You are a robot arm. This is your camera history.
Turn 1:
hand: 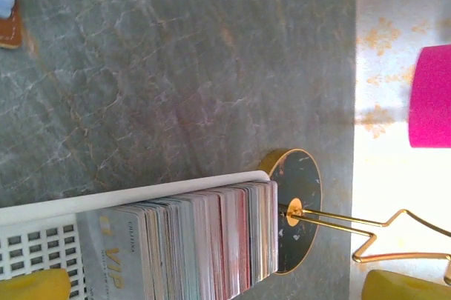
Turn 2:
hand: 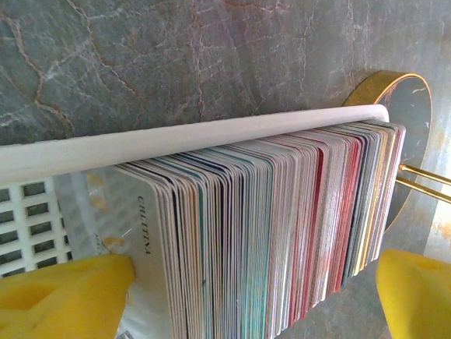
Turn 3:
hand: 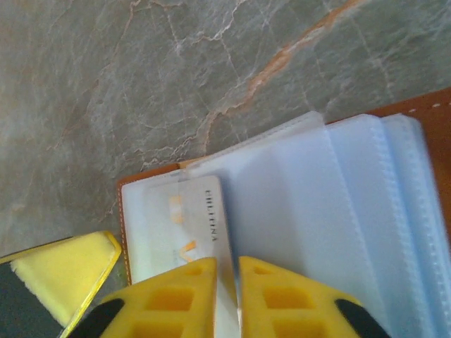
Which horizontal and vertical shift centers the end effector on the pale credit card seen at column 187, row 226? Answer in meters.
Left: 0.017 meters / up: 0.002 meters.

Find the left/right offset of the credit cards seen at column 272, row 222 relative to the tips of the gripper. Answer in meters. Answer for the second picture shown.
Right: 0.007 meters.

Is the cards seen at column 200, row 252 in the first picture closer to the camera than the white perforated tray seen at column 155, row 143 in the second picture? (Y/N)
N.

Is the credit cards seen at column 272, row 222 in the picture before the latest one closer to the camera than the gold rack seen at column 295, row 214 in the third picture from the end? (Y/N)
Y.

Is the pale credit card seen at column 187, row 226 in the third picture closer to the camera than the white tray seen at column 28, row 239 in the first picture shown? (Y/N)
Y.

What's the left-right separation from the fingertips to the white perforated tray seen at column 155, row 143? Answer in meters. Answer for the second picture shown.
Left: 0.026 meters.

